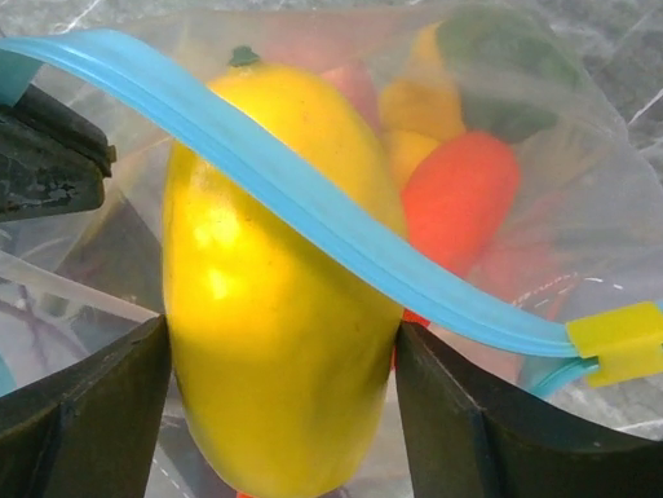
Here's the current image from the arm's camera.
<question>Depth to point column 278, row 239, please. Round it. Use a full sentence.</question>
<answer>The estimated depth of point column 278, row 239 from the camera is 11 cm.</answer>
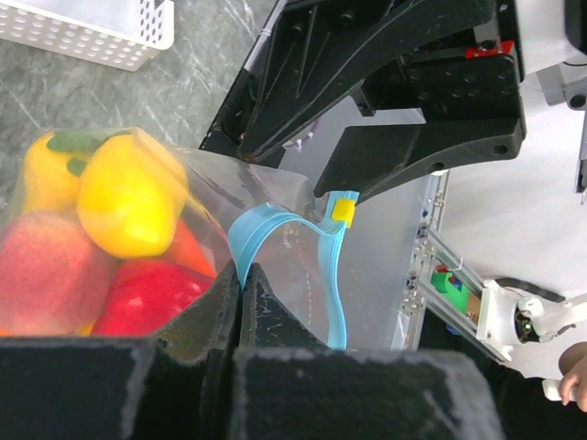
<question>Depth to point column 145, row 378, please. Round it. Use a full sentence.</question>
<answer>The estimated depth of point column 145, row 378 from the camera is 3 cm.</answer>
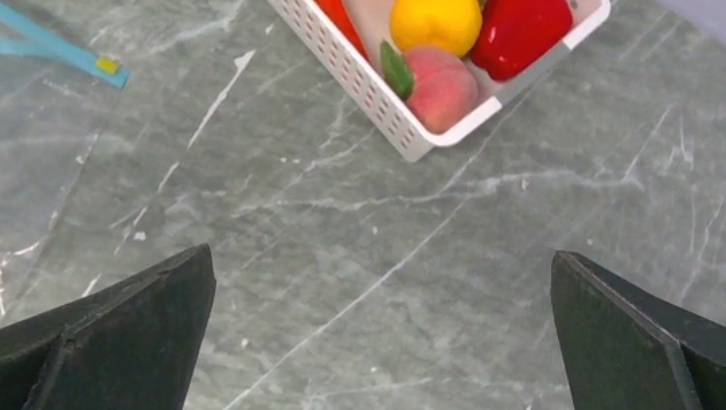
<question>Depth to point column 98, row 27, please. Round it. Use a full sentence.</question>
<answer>The estimated depth of point column 98, row 27 from the camera is 48 cm.</answer>
